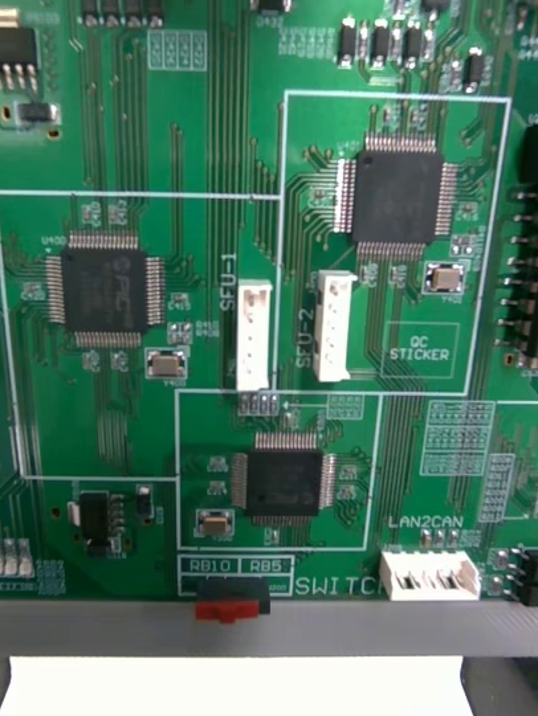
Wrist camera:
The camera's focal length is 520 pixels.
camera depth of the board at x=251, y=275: 2.4 inches.
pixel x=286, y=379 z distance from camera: 2.6 inches.
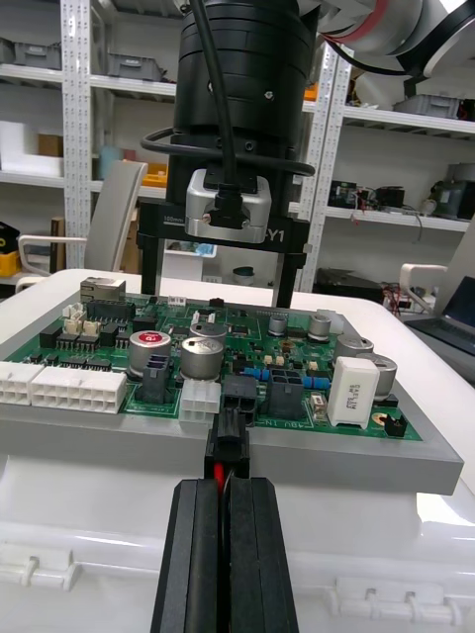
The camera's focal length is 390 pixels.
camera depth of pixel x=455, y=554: 5.9 inches.
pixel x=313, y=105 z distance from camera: 93.7 inches.
